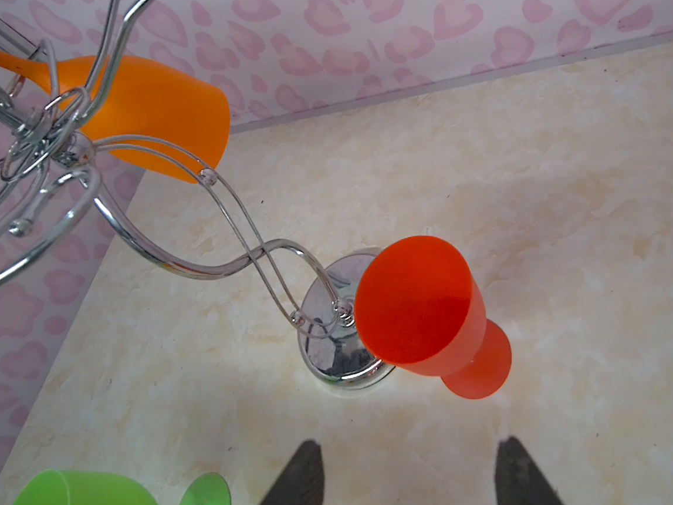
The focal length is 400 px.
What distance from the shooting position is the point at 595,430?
0.977 ft

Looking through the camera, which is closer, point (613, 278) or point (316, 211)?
point (613, 278)

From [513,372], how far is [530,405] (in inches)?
1.18

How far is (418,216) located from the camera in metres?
0.477

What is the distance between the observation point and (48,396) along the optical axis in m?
0.723

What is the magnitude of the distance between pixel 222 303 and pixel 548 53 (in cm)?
55.7

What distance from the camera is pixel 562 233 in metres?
0.372

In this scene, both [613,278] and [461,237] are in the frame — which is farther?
[461,237]

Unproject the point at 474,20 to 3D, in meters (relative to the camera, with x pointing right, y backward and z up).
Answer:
(0.180, -0.478, 0.282)

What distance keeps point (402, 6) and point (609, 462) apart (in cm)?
52.0

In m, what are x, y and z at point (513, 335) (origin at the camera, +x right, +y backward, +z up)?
(0.173, -0.362, -0.076)

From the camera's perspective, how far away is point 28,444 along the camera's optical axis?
0.698m

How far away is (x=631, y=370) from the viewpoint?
0.297 m

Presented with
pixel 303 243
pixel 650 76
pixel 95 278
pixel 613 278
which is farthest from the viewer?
pixel 95 278

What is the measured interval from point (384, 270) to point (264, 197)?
406 mm

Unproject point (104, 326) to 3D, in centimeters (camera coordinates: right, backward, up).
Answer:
(-36.8, -72.6, -11.2)

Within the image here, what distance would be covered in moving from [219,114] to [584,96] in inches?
15.71

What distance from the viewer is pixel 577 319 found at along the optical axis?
0.335 m

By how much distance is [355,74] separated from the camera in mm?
618

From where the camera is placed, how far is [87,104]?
219mm

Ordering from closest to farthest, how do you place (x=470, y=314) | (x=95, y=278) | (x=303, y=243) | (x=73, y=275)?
(x=470, y=314) < (x=303, y=243) < (x=95, y=278) < (x=73, y=275)

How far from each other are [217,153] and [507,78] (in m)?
0.381

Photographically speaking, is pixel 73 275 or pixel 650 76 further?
pixel 73 275
